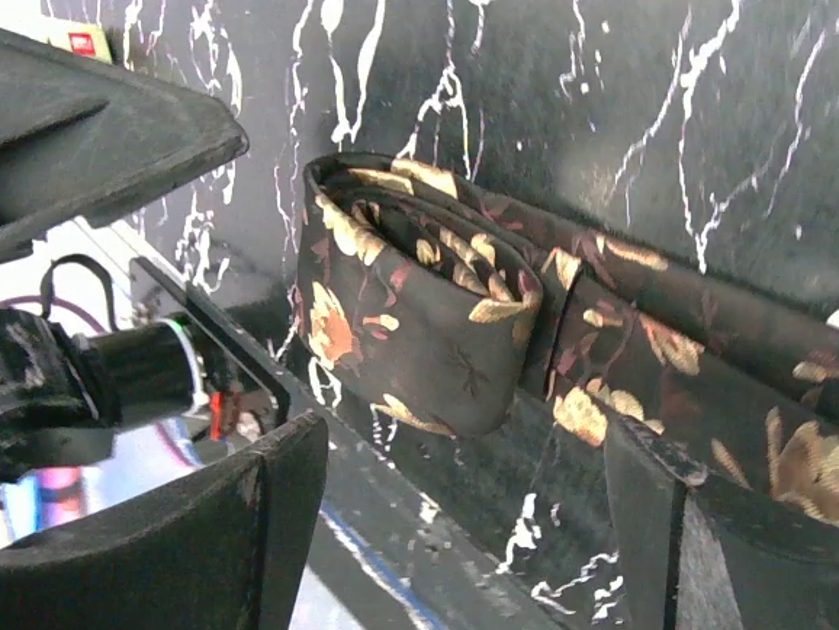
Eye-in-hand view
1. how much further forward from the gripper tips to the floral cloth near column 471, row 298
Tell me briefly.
Roughly 0.037 m.
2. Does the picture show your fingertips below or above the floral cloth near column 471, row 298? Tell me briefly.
In the picture, the fingertips are below the floral cloth near column 471, row 298.
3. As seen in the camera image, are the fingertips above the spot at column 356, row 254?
No.
